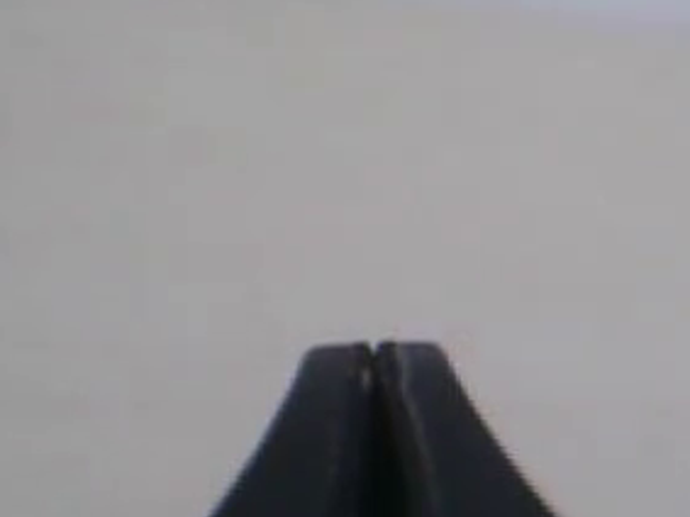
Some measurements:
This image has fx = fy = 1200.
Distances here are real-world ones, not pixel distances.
pixel (252, 474) to pixel (415, 259) dist: 444 millimetres
pixel (466, 28)–pixel (549, 20) distance: 52 millimetres
depth at pixel (549, 20): 686 millimetres
